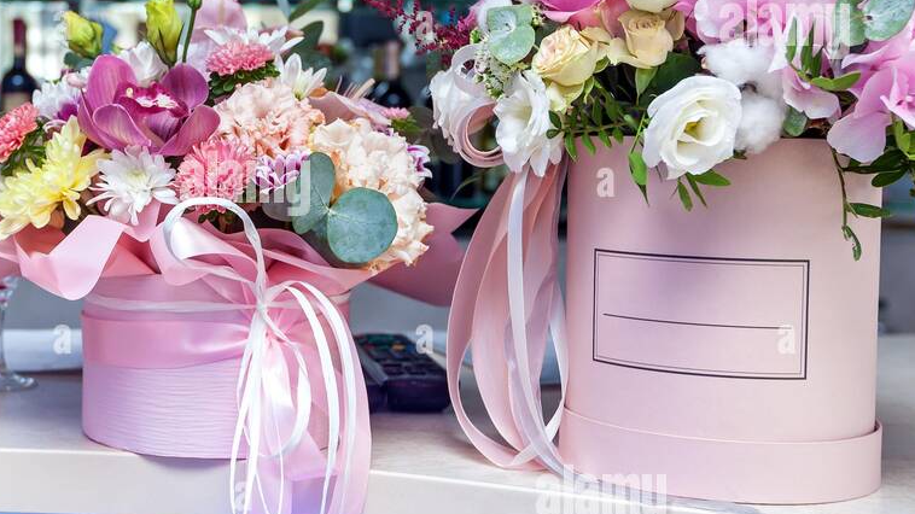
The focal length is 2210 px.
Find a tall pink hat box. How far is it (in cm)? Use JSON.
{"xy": [722, 331], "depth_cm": 145.2}
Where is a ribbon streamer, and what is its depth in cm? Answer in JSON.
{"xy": [283, 420], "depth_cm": 151.2}
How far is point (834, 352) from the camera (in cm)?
145.2
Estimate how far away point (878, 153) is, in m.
1.387
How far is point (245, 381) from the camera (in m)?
1.524
